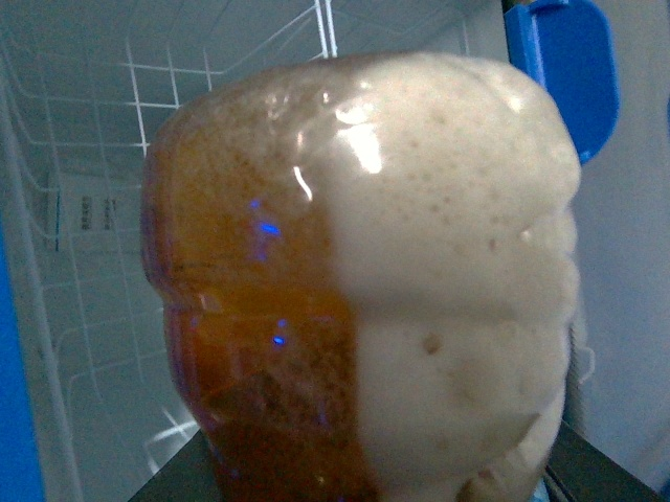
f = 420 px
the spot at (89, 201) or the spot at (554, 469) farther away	The spot at (89, 201).
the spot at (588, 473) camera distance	68 mm.
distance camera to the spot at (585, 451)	73 mm.
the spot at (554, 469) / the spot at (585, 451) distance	8 mm.
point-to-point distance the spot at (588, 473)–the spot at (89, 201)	445 mm.
